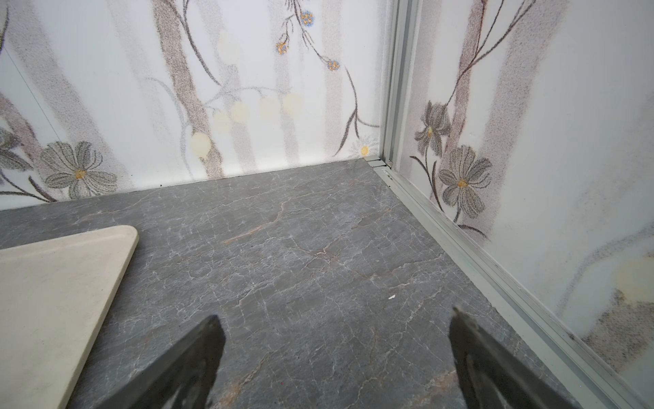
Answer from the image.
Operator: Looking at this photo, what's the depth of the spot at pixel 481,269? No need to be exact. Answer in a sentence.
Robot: Looking through the camera, the spot at pixel 481,269 is about 11 inches away.
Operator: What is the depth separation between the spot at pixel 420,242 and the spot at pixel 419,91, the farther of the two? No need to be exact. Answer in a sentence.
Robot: With the spot at pixel 420,242 set to zero depth, the spot at pixel 419,91 sits at 4 inches.
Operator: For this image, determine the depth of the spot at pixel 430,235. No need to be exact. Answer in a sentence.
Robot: The spot at pixel 430,235 lies at roughly 12 inches from the camera.
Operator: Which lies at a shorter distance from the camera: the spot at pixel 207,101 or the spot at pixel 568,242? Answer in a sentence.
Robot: Comparing the spot at pixel 207,101 with the spot at pixel 568,242, the nearer to the camera is the spot at pixel 568,242.
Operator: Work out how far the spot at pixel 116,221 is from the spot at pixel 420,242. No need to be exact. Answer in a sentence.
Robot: Measured in 3D, the distance from the spot at pixel 116,221 to the spot at pixel 420,242 is 18 inches.
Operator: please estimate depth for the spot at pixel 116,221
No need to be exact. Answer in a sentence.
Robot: The z-distance from the camera to the spot at pixel 116,221 is 14 inches.
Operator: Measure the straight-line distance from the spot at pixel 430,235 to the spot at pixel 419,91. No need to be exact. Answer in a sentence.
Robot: Taking depth into account, the spot at pixel 430,235 and the spot at pixel 419,91 are 10 inches apart.
